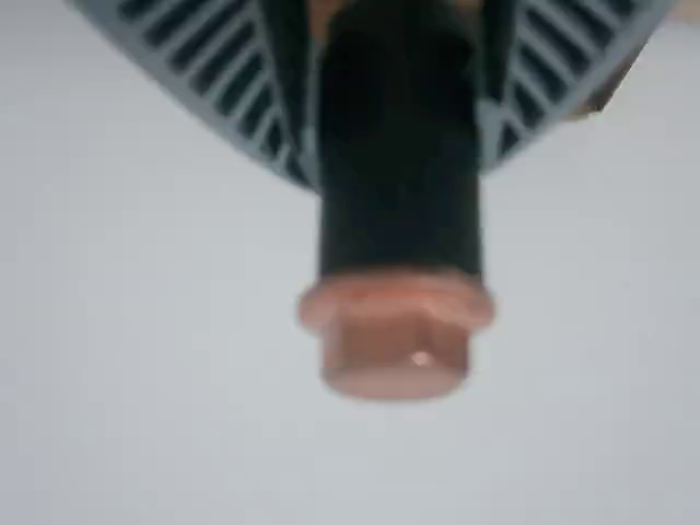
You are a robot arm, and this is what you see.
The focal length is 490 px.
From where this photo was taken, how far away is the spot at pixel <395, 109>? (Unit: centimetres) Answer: I'd estimate 10.8 cm.
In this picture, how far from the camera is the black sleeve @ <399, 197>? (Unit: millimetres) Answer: Estimated at 101 mm.
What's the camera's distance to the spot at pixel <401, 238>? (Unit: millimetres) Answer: Depth: 98 mm.
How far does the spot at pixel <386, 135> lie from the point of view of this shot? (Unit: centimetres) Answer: 10.7 cm, roughly.
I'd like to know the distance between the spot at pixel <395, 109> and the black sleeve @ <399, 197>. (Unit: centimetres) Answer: approx 2.1 cm
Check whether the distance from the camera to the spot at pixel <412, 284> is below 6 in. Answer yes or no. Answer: Yes.
